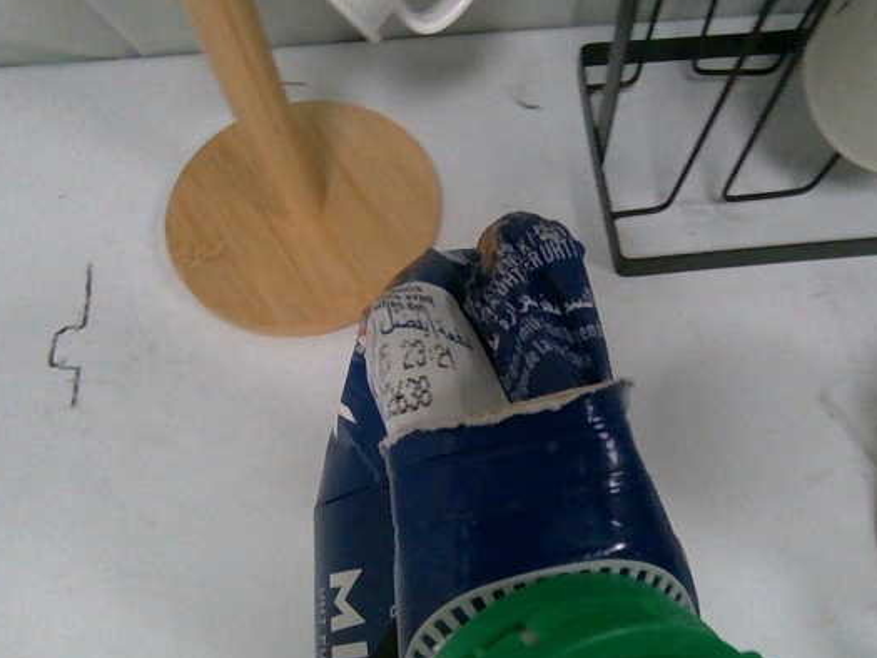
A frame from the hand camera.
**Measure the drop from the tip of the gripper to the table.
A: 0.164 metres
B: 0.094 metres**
A: 0.164 metres

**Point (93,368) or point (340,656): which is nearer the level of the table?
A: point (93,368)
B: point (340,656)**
A: point (93,368)

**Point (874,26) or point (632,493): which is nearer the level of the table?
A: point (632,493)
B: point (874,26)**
B: point (874,26)

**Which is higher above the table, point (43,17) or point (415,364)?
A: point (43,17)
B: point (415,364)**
B: point (415,364)

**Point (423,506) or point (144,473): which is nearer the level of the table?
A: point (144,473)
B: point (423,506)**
A: point (144,473)

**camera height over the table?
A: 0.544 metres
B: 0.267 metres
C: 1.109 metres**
B: 0.267 metres

